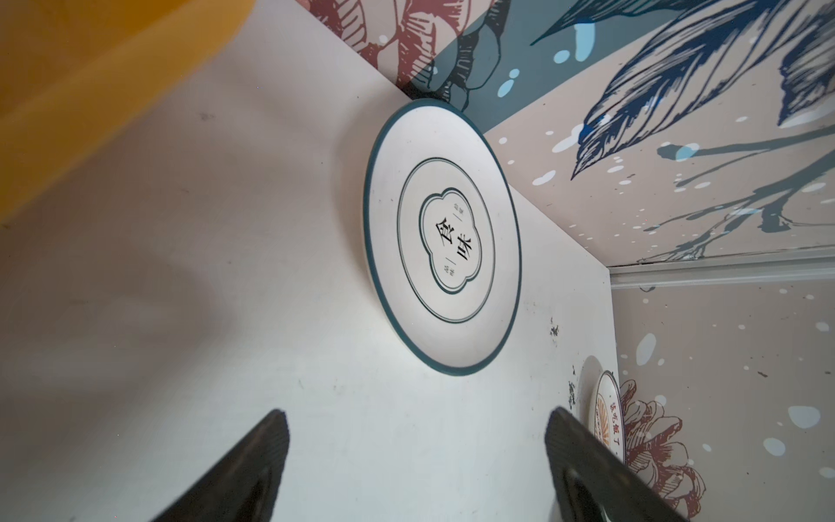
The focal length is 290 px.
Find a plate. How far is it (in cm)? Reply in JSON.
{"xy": [439, 212], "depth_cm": 22.0}
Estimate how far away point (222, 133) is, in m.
0.123
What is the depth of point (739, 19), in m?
0.179
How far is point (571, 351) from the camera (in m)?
0.402
